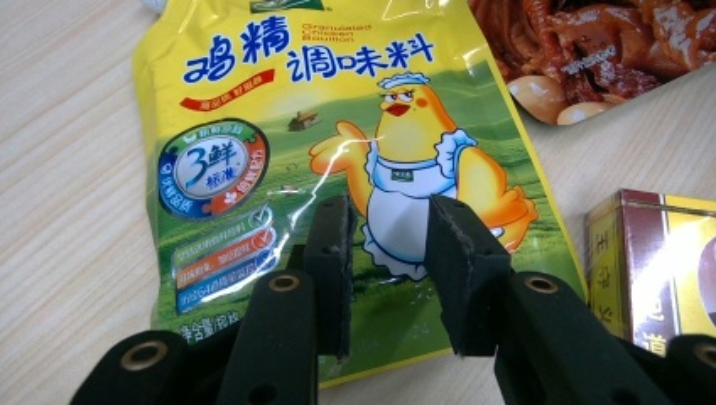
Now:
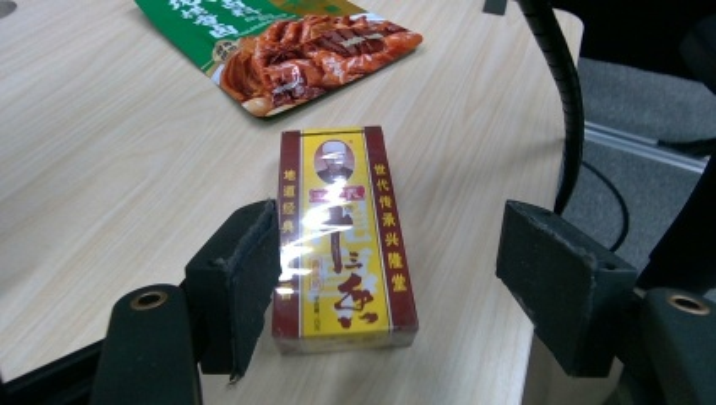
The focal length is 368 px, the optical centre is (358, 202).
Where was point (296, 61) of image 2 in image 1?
[606, 10]
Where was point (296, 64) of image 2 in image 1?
[606, 17]
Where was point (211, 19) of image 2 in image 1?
out of view
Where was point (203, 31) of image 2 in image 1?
out of view
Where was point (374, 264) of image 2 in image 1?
out of view
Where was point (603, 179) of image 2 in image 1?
out of view
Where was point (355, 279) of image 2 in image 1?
out of view
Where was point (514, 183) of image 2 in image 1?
out of view
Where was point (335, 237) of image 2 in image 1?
out of view
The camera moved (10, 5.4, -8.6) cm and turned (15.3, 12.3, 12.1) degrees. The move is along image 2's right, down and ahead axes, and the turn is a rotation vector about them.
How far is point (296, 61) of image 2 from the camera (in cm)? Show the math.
In image 1: (606, 10)
Lens distortion: small
Corrected for the turn = (606, 10) rotated by (-15.3, -12.3, -12.1) degrees = (460, 103)
Parallax in x = 460 − 296 = 164 px
Pixels from centre = 460 − 358 = 102 px
Depth = (focal length × move right − pixels from centre × move ahead) ÷ parallax = (368 × 10 − 102 × (-8.6)) ÷ 164 = (3680 − (-877.2)) ÷ 164 = 4557.2 ÷ 164 = 27.8 cm
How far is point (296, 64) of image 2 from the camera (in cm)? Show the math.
In image 1: (606, 17)
Lens distortion: small
Corrected for the turn = (606, 17) rotated by (-15.3, -12.3, -12.1) degrees = (462, 108)
Parallax in x = 462 − 296 = 166 px
Pixels from centre = 462 − 358 = 104 px
Depth = (focal length × move right − pixels from centre × move ahead) ÷ parallax = (368 × 10 − 104 × (-8.6)) ÷ 166 = (3680 − (-894.4)) ÷ 166 = 4574.4 ÷ 166 = 27.6 cm
